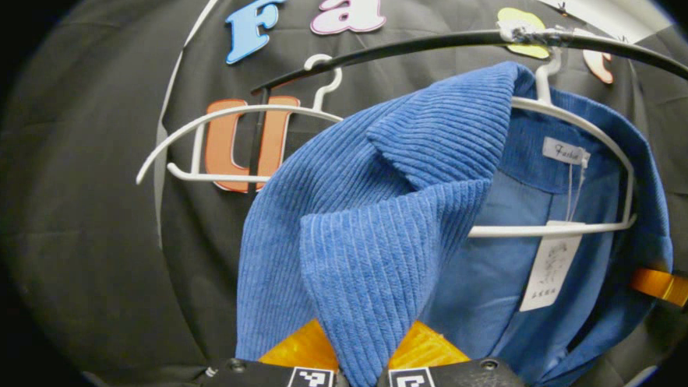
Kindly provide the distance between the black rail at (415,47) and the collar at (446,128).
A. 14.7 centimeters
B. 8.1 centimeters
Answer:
A. 14.7 centimeters
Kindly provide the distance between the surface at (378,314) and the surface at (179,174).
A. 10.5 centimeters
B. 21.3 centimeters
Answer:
B. 21.3 centimeters
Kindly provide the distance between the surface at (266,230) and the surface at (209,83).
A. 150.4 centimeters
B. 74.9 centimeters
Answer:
B. 74.9 centimeters
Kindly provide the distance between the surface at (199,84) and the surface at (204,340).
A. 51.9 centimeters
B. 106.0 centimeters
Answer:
B. 106.0 centimeters
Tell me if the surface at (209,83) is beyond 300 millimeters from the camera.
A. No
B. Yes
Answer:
B. Yes
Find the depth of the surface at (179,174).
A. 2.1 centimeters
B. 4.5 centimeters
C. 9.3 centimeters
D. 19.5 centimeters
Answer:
D. 19.5 centimeters
